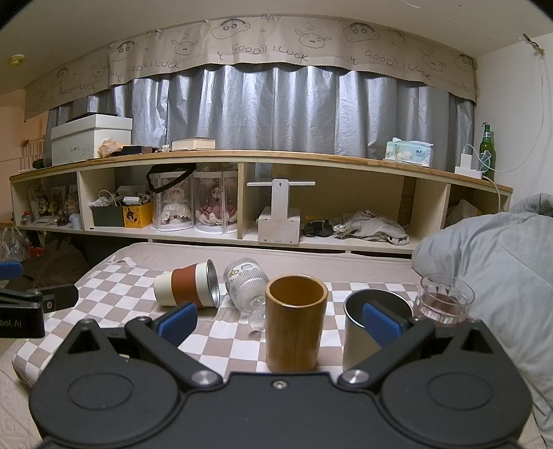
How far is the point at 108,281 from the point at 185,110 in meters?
0.872

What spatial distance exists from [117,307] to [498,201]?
1176 mm

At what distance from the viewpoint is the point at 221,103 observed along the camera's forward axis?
0.949 meters

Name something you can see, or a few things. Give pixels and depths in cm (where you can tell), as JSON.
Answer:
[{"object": "grey duvet", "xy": [501, 269], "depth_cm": 41.9}, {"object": "long wooden shelf", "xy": [263, 159], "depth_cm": 73.7}, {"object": "upright bamboo cup", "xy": [296, 323], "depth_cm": 26.0}, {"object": "grey metal cup", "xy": [356, 343], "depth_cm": 26.7}, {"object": "clear tumbler", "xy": [443, 299]}]

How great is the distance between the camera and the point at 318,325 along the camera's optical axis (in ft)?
0.901

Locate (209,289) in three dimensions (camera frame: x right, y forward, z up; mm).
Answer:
(-116, 390, -78)

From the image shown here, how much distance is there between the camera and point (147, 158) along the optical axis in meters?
0.739

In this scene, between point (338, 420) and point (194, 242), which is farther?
point (194, 242)

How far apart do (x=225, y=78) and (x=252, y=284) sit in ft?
3.037

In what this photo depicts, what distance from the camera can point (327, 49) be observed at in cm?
84.7

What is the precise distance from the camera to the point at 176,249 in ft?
2.479

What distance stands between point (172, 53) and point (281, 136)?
0.667m

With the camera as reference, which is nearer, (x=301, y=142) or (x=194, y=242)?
(x=194, y=242)

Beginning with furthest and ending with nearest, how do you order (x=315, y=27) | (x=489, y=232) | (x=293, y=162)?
(x=315, y=27) → (x=293, y=162) → (x=489, y=232)

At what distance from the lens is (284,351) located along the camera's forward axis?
278 millimetres

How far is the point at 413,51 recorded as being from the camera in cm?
80.8

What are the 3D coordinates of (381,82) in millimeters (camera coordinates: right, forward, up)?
(424, 902, 680)

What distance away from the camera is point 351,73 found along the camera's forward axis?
0.898 meters
